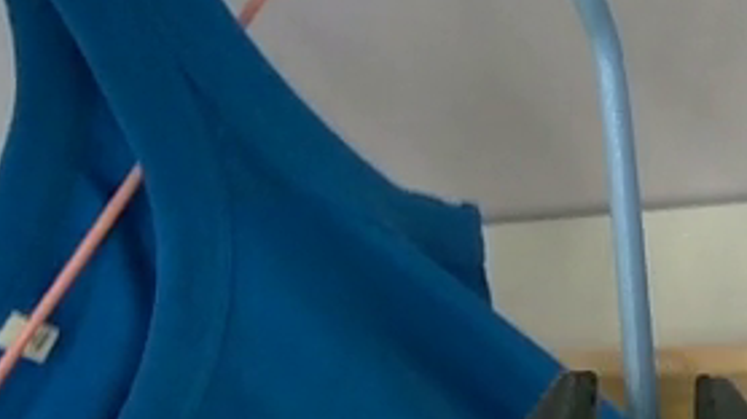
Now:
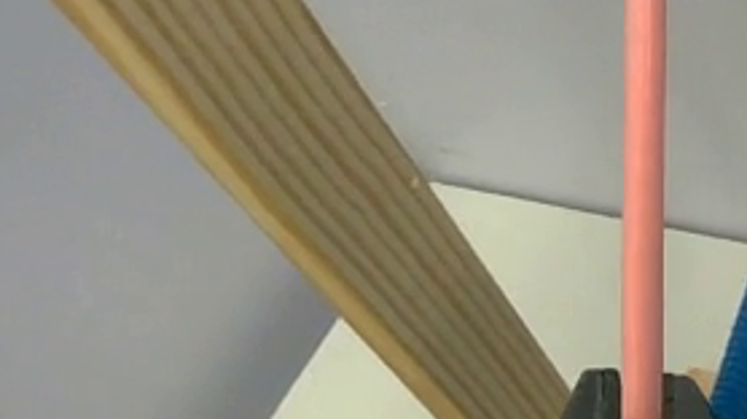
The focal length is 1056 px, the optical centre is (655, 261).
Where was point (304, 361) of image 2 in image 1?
out of view
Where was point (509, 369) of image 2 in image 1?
out of view
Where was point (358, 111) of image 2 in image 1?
out of view
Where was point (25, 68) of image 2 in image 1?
out of view
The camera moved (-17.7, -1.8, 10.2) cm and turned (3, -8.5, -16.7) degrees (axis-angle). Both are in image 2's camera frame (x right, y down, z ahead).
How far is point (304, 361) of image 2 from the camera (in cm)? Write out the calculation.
Match in image 1: out of view, so can't triangulate
Depth by eye ≈ 78.6 cm
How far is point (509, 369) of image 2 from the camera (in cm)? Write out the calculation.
Match in image 1: out of view, so can't triangulate
Depth by eye ≈ 38.8 cm
